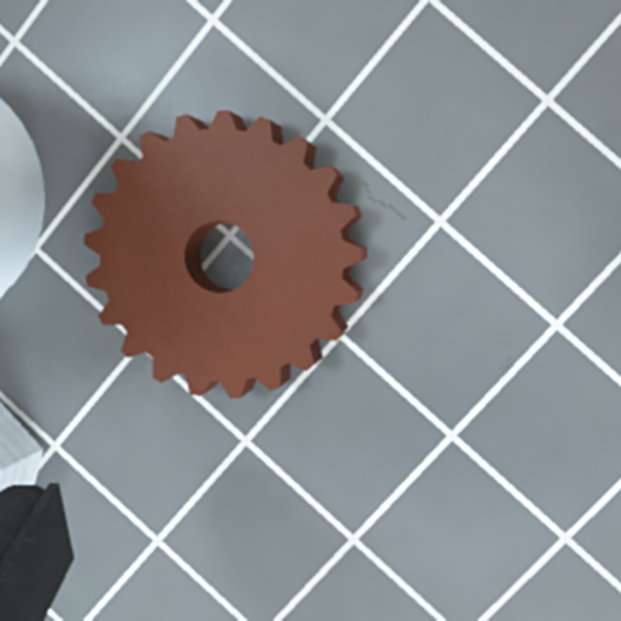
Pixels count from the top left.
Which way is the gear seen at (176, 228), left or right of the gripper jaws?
Left
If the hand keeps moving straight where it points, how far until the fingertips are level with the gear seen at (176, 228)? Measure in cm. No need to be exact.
About 4 centimetres
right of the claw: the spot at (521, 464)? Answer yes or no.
Yes
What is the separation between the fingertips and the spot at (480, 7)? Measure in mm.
About 82 millimetres
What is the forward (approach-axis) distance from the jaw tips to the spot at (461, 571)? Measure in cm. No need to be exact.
About 2 centimetres
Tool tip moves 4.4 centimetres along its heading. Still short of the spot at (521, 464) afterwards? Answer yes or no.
No
